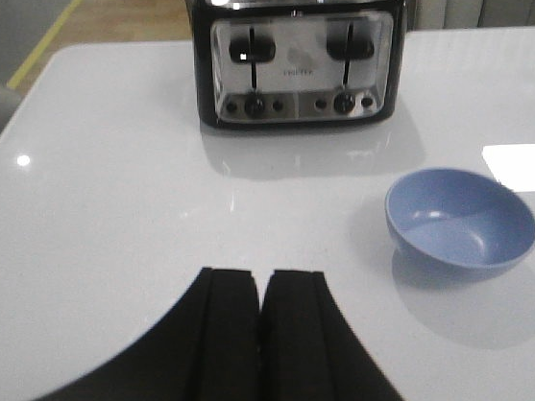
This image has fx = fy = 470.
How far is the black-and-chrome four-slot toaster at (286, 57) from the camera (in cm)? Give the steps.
Physical span ≈ 25.1 cm
Endpoints: (194, 57), (401, 57)
Span in pixels = 401 - 194 = 207 px
Distance from the camera = focal length × physical span / span in pixels = 470 × 25.1 / 207 = 57.0 cm
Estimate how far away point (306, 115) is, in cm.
61.0
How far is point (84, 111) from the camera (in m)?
0.690
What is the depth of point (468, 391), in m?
0.375
